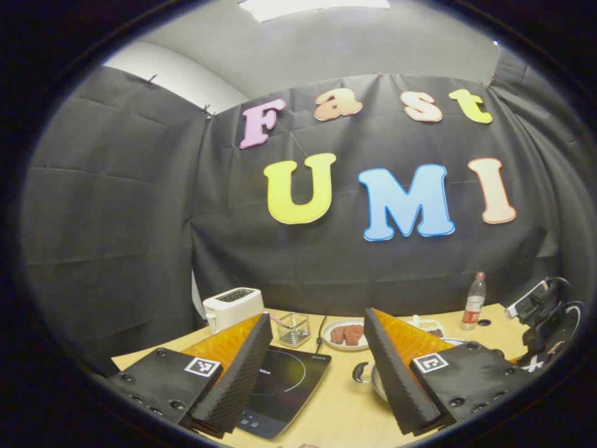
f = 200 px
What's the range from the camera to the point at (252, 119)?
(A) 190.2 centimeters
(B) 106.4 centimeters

(B) 106.4 centimeters

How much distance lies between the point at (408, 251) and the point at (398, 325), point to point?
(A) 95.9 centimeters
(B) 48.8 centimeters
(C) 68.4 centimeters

(C) 68.4 centimeters

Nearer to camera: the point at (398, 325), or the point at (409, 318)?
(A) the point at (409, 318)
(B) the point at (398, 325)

(B) the point at (398, 325)

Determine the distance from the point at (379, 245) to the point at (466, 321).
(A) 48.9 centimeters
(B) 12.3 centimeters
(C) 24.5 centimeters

(A) 48.9 centimeters

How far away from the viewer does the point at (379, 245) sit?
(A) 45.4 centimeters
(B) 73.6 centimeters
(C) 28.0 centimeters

(B) 73.6 centimeters

